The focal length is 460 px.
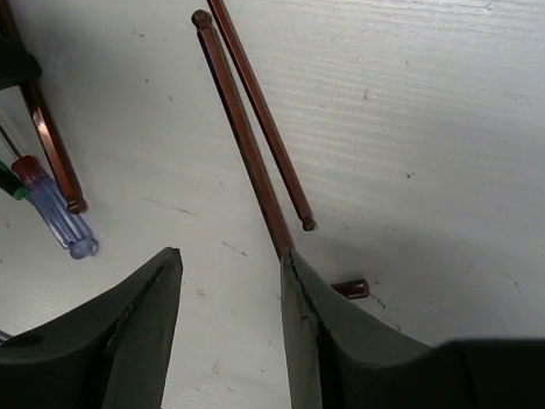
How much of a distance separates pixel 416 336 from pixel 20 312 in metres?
0.29

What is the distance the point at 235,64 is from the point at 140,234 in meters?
0.12

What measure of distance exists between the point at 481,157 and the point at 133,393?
171 millimetres

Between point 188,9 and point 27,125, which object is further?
point 27,125

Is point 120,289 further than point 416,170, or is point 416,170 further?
point 416,170

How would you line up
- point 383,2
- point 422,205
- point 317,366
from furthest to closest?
1. point 422,205
2. point 383,2
3. point 317,366

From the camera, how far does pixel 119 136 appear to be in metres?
0.26

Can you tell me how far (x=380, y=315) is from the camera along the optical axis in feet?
0.78

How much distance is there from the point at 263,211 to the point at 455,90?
0.11 meters

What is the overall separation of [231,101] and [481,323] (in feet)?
0.53

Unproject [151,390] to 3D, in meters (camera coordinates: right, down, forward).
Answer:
(-0.029, 0.044, 0.107)

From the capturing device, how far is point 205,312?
0.911ft

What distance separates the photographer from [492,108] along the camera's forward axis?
192mm

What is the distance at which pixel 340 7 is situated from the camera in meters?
0.20

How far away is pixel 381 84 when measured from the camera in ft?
0.67

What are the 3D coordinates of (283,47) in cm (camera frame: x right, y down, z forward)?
(0.5, -7.3, 21.2)

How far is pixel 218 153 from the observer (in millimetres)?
241

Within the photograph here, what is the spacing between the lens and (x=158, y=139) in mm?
251

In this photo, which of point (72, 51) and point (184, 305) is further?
point (184, 305)

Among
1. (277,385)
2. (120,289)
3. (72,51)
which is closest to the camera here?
(120,289)

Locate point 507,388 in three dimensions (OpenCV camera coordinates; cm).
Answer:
(1.7, 1.3, 3.3)

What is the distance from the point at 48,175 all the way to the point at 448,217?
0.776 feet

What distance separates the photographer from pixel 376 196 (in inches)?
8.64
